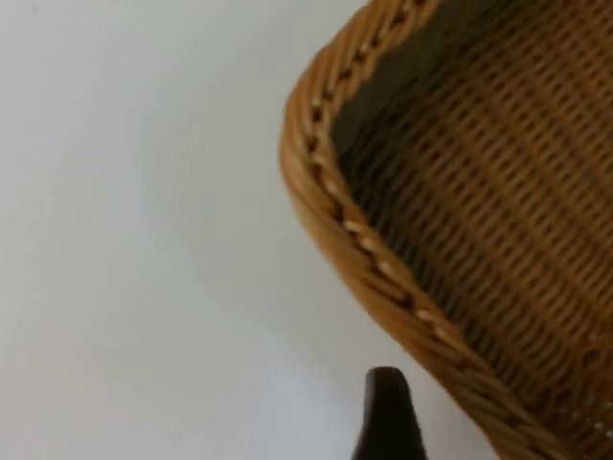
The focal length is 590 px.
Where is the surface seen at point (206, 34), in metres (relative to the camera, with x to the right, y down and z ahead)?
(-0.039, -0.077, 0.220)

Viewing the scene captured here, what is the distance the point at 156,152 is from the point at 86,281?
0.167 feet

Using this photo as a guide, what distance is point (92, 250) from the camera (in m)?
0.199

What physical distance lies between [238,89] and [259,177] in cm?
3.4

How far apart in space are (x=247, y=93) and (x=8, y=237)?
97mm

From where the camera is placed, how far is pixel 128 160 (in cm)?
20.7

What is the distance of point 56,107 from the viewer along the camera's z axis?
20.1 cm

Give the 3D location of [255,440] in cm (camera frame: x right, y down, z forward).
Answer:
(-2.0, 7.2, 21.2)

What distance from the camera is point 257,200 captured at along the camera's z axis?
22.0 centimetres

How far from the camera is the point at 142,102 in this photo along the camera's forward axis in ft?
0.692

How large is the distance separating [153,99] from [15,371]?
102 mm

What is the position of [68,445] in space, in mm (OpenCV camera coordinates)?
(-78, 66, 190)

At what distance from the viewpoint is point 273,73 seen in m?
0.226

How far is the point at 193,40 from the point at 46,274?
0.099 m

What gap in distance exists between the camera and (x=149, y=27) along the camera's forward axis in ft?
0.705

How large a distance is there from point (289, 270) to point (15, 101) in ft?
0.361

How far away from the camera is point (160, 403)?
0.202 metres

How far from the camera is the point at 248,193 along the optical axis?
0.721ft
